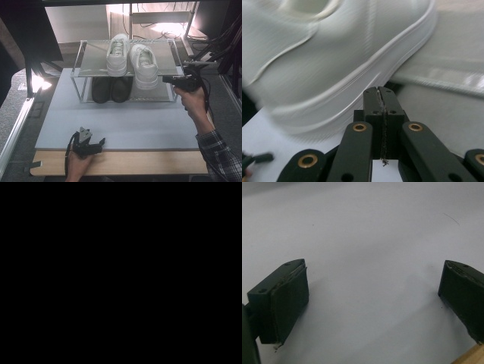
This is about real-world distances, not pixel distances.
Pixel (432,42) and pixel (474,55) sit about 49 millimeters from each other.
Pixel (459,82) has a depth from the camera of 138 millimeters.
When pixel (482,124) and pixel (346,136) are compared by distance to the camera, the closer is pixel (346,136).
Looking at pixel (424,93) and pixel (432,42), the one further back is pixel (424,93).
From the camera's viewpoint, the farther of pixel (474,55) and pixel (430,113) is pixel (430,113).
